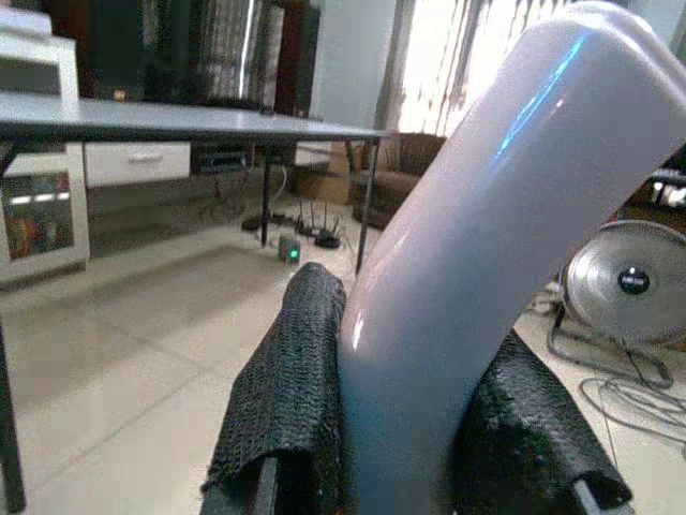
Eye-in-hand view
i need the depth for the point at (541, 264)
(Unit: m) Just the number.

0.062

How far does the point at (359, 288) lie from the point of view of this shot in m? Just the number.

0.071

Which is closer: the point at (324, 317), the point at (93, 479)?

point at (324, 317)

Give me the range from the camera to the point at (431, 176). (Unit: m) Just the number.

0.072

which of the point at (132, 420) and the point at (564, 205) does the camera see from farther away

point at (132, 420)

